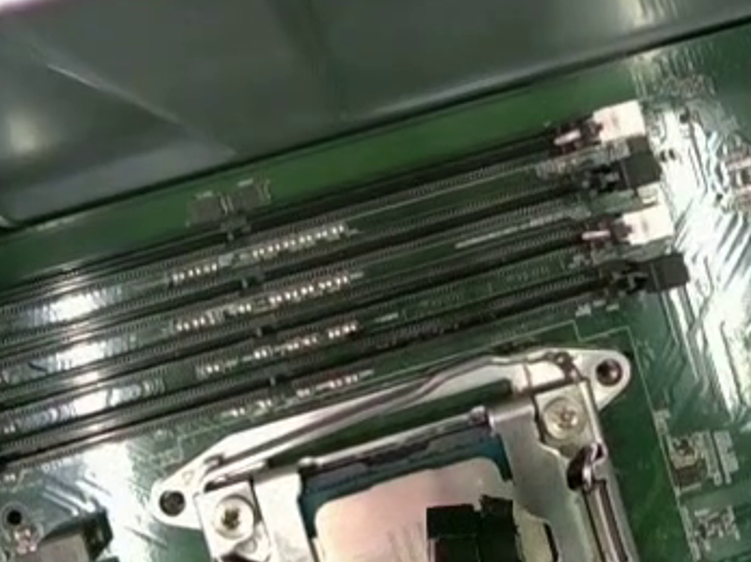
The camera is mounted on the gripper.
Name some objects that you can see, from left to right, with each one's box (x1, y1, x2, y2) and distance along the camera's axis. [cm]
- silver screw: [212, 497, 255, 543], 17.3 cm
- silver screw: [541, 398, 587, 441], 17.5 cm

